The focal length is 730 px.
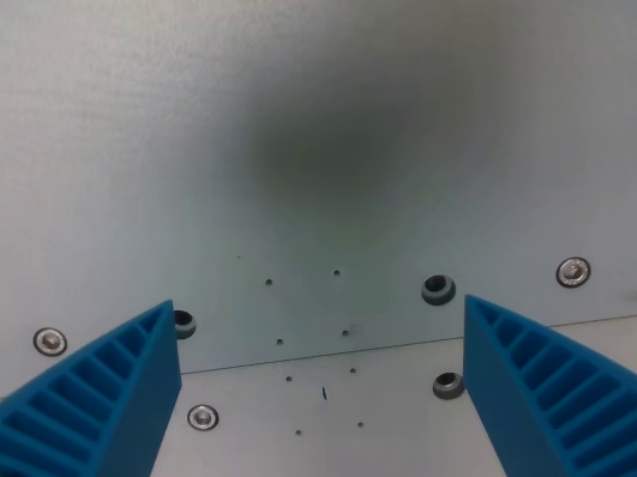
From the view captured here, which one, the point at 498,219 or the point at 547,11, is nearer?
the point at 547,11

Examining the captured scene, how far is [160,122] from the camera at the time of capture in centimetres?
35.3

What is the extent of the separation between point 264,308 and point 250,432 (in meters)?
0.081

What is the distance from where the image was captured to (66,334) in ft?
1.294

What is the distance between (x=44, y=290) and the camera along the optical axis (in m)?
0.384

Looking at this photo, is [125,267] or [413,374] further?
[413,374]

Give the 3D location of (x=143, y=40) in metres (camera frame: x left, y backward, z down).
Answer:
(0.080, -0.339, -0.091)

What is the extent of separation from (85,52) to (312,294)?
162mm

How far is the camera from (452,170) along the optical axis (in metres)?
0.366

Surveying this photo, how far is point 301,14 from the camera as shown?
1.107ft

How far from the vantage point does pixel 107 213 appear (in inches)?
14.54

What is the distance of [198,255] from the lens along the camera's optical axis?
379 mm

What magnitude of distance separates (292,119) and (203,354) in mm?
140

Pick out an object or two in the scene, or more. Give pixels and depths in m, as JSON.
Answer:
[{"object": "metal plate", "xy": [106, 149], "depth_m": 0.357}]

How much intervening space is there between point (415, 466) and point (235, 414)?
11.3 centimetres

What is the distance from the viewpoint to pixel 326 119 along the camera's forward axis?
35.5 centimetres

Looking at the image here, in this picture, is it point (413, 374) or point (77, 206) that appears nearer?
point (77, 206)

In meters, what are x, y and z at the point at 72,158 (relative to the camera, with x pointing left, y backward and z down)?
(0.120, -0.358, -0.039)
